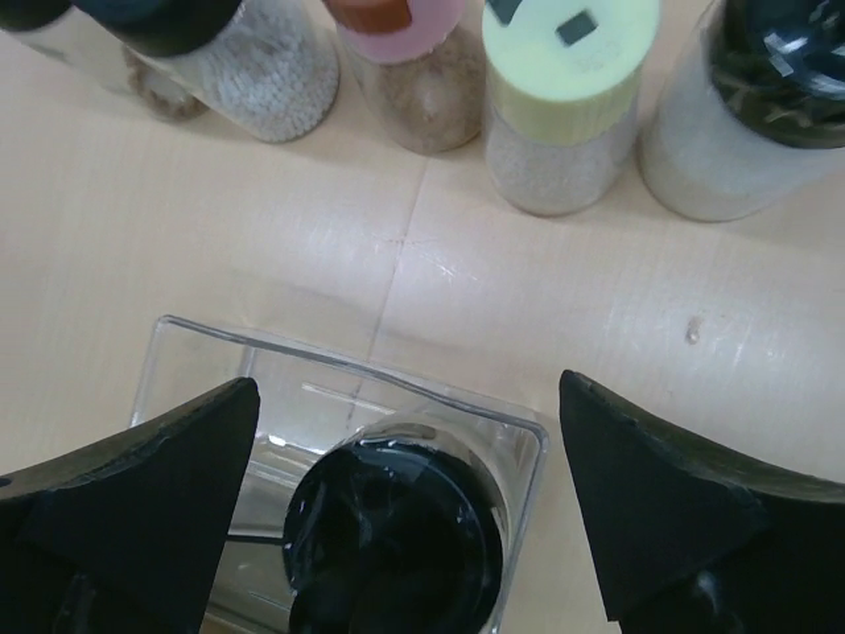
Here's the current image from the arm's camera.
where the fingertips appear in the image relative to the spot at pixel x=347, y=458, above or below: above
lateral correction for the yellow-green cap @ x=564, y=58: right
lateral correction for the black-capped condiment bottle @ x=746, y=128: right
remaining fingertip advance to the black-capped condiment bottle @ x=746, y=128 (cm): 5.3
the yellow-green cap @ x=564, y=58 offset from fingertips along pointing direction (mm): 60
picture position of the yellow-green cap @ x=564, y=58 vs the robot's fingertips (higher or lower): higher
